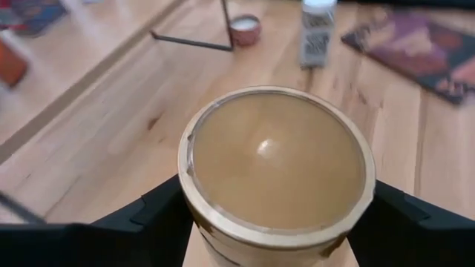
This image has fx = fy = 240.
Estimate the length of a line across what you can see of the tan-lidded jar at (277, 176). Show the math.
Physical span ~ 5.3 cm
Opposite edges: (179, 176), (375, 176)
Apparent span = 375 - 179 = 196 px
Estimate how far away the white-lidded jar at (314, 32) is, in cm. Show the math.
Physical span ~ 4.5 cm
Opposite edges: (302, 32), (331, 34)
Apparent span = sqrt((331 - 302)**2 + (34 - 32)**2) = 29 px
Distance = focal length * physical span / apparent span = 240 * 4.5 / 29 = 37.2 cm
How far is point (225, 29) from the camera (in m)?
0.519
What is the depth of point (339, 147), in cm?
7.3
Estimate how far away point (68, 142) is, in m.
0.377
